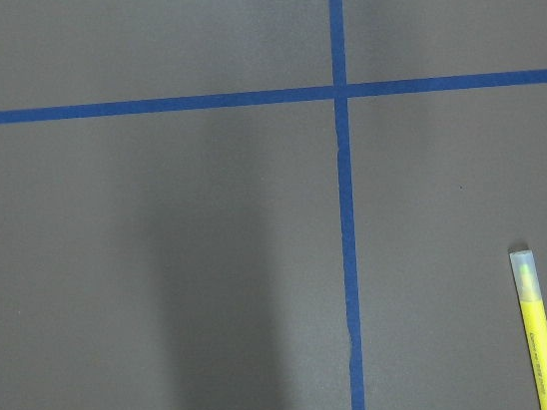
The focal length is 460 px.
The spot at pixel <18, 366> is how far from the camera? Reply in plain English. Relative to the camera, the spot at pixel <18, 366> sits at a depth of 38.3 cm.
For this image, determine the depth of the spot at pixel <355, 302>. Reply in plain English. Seen from the camera, the spot at pixel <355, 302> lies at a depth of 35.5 cm.
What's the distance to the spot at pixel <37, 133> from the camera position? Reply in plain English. The camera depth at the spot at pixel <37, 133> is 37.3 cm.
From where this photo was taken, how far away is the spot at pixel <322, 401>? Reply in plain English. Along the camera's viewing axis, the spot at pixel <322, 401> is 36.1 cm out.
